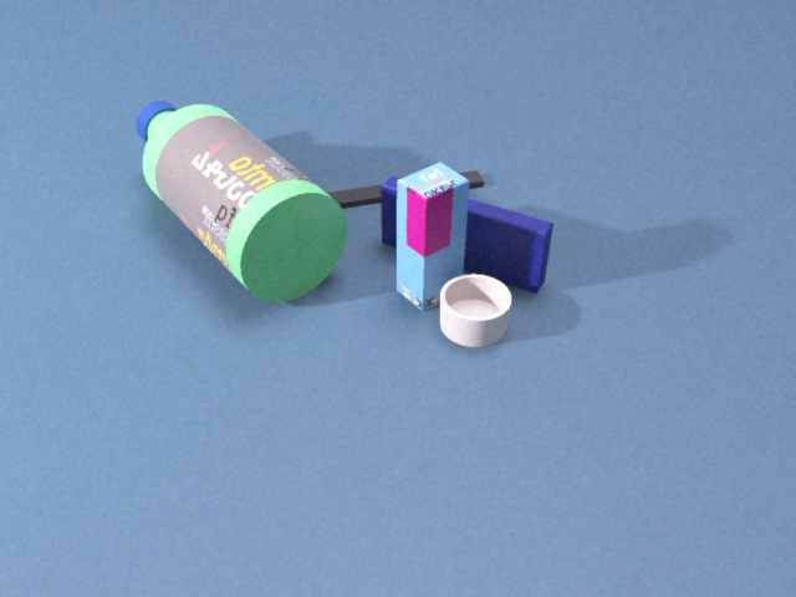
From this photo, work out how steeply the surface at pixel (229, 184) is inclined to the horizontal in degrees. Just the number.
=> 30
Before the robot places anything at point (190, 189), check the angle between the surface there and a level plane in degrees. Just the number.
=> 60
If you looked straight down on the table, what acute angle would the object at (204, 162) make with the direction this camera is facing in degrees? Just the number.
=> 37
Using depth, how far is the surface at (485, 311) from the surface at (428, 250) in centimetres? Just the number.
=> 4.9
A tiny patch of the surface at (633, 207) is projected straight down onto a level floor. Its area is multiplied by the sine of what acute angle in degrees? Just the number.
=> 90
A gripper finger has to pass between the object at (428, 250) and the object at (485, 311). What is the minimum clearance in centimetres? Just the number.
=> 0.6
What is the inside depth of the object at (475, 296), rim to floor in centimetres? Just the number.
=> 1.5
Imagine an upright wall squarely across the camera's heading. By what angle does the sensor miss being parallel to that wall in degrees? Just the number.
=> 41
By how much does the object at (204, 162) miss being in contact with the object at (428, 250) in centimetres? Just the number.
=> 3.1
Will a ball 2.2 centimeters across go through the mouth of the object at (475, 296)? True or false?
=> True.
